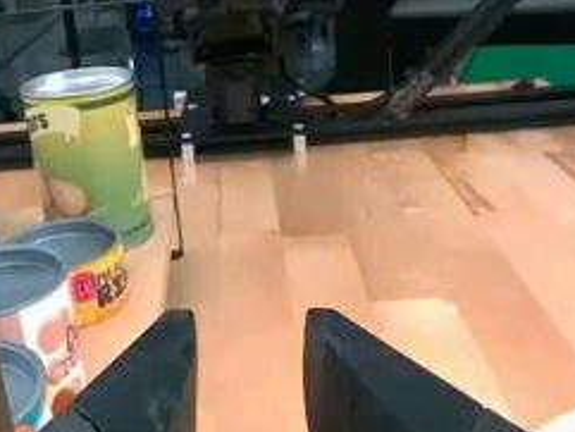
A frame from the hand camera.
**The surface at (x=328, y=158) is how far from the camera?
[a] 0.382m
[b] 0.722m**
b

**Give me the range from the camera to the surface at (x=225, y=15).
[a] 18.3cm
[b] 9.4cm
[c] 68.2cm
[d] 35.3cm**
c

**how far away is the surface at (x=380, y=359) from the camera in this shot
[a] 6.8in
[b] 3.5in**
b

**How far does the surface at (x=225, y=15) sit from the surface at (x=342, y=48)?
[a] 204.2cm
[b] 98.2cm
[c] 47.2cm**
c

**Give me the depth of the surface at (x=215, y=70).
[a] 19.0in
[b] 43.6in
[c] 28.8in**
c

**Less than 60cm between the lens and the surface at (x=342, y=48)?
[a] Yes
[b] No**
b

